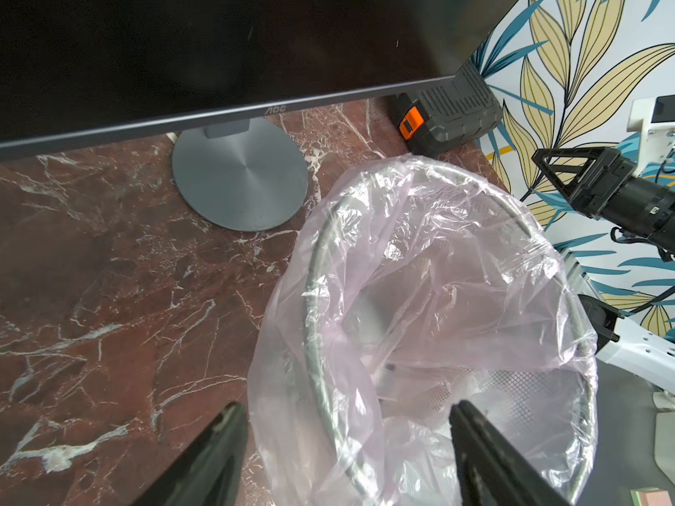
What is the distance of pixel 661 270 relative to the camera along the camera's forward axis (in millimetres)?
586

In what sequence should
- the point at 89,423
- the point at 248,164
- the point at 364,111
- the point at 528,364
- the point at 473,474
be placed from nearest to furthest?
1. the point at 473,474
2. the point at 528,364
3. the point at 89,423
4. the point at 248,164
5. the point at 364,111

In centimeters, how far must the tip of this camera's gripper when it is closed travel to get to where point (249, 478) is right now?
32.8

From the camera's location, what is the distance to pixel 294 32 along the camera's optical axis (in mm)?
227

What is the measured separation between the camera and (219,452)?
0.08 meters

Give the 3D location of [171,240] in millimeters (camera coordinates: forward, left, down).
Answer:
(388, 222, -16)

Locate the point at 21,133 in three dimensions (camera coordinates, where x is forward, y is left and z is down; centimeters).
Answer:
(19.6, 21.0, -7.5)

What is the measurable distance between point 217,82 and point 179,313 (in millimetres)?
261

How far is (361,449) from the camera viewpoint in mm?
131

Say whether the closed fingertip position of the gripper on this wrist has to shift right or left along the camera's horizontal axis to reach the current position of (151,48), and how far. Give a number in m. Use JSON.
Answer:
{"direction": "left", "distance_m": 0.123}

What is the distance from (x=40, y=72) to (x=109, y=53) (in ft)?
0.12

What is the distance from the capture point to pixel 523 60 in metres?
0.62

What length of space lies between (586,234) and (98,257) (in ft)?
3.12

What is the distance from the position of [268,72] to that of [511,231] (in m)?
0.25

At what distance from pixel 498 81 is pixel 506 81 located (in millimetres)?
19

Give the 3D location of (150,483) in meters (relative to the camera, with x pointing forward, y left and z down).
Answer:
(0.306, 0.196, 0.227)

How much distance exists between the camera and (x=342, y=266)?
0.17 meters

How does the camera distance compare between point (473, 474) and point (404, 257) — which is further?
point (404, 257)

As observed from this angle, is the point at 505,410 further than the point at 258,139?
No

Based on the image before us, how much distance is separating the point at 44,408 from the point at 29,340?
0.07 meters

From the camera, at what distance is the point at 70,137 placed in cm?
21.5

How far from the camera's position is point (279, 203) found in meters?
0.45

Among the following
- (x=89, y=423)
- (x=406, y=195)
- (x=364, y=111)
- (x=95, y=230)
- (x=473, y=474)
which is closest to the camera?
(x=473, y=474)

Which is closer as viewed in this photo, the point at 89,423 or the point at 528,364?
the point at 528,364

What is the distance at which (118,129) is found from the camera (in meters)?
0.23

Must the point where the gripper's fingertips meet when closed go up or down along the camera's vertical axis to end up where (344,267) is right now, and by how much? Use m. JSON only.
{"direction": "up", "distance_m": 0.042}

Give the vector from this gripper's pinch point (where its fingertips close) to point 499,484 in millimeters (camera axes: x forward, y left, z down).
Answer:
(-30, -34, 1)
